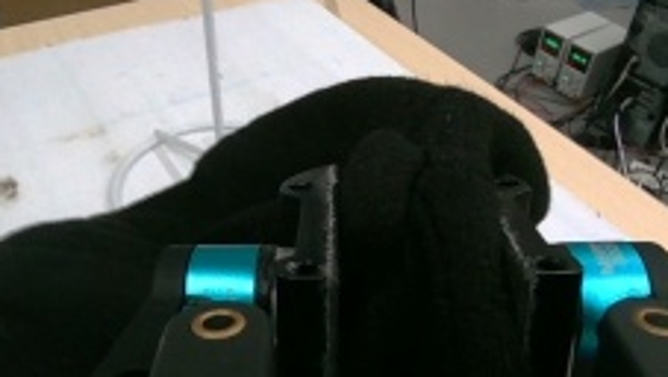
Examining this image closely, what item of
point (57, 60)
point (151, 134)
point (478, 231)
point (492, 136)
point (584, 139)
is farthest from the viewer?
point (584, 139)

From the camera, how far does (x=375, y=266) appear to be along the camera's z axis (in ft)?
0.32

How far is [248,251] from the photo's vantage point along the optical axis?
8.3 centimetres

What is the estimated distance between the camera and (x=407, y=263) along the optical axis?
94mm

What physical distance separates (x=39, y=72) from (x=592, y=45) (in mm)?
1498

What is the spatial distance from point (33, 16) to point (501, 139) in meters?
2.01

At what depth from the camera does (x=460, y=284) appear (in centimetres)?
8.4

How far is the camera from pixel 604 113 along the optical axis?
1.61 metres

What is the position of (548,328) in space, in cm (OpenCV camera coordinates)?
(2.7, 1.8, 8.0)

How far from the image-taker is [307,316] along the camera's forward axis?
0.260ft

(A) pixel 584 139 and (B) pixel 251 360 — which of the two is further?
(A) pixel 584 139

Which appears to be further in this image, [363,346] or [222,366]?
[363,346]

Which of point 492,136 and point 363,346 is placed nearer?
point 363,346

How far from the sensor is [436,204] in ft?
0.32

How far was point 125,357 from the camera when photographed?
0.233 feet

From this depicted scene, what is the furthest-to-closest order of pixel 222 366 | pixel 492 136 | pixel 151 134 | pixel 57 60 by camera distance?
1. pixel 57 60
2. pixel 151 134
3. pixel 492 136
4. pixel 222 366

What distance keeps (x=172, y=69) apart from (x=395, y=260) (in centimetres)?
48.4

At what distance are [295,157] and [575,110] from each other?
171.2 centimetres

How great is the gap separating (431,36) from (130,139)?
5.489ft

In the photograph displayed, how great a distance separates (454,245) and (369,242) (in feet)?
0.05

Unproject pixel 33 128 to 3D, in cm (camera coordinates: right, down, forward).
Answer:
(-22.1, -4.4, 46.9)

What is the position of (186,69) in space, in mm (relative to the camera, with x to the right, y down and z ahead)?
(-125, -101, 545)

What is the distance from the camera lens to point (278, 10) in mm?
646
